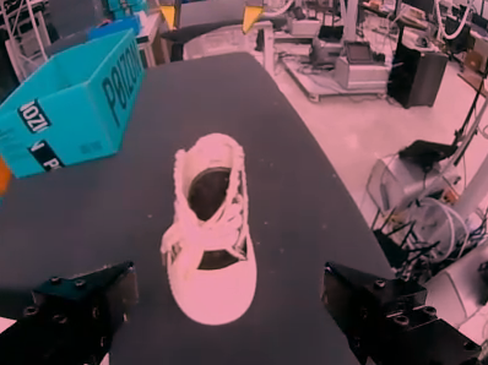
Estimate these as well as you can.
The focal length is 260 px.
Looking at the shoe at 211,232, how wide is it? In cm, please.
8.9 centimetres
